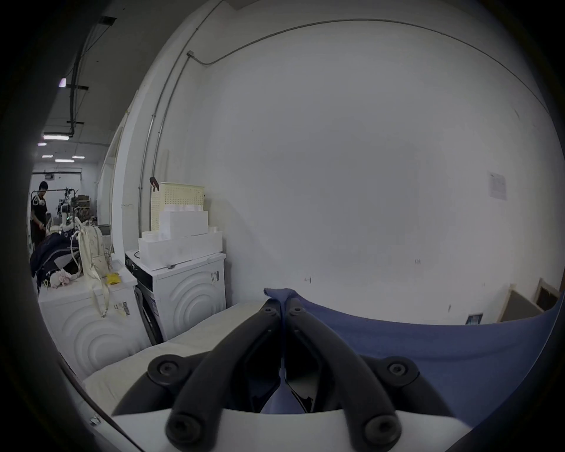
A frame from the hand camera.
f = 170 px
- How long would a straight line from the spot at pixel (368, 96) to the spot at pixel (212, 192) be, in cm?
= 139.3
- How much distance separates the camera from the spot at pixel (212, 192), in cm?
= 132.7
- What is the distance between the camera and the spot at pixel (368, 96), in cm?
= 75.6
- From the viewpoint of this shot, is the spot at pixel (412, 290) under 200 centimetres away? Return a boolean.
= True
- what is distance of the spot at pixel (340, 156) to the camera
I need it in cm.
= 88.4
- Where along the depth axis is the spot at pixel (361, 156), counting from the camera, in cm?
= 83.0
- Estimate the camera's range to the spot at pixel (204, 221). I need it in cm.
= 101.6
